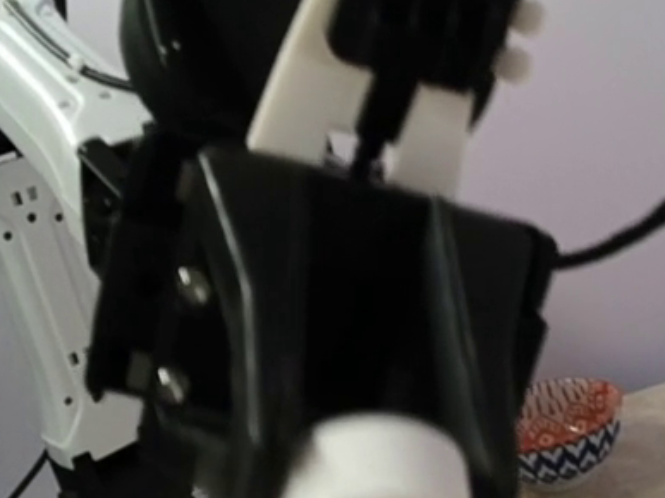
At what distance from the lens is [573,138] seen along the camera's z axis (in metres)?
0.758

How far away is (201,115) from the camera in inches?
9.97

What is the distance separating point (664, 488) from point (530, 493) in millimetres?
103

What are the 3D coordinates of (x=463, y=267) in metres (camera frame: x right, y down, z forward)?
(0.024, 0.003, 0.160)

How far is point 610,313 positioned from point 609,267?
1.73 inches

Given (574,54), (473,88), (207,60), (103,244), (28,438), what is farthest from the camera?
(28,438)

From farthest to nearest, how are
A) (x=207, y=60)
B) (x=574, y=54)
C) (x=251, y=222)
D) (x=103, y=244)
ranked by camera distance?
1. (x=574, y=54)
2. (x=103, y=244)
3. (x=207, y=60)
4. (x=251, y=222)

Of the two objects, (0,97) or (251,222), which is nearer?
(251,222)

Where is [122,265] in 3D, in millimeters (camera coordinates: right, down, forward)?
(-45, 3, 188)

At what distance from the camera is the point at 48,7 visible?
17.74 inches

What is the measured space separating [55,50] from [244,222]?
291mm

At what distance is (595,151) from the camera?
2.492ft

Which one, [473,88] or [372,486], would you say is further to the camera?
[473,88]

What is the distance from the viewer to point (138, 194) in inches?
7.43

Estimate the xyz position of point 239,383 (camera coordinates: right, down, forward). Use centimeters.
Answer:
(-1.3, 1.9, 12.4)

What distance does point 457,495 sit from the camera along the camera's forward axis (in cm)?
11.1

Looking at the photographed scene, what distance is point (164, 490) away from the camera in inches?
22.46

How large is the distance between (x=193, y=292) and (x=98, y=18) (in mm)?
644

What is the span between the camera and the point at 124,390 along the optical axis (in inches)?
7.82

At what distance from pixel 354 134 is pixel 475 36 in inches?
1.55

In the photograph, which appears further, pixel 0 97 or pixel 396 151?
pixel 0 97

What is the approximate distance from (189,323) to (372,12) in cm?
7.0

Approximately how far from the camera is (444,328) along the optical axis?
148 millimetres
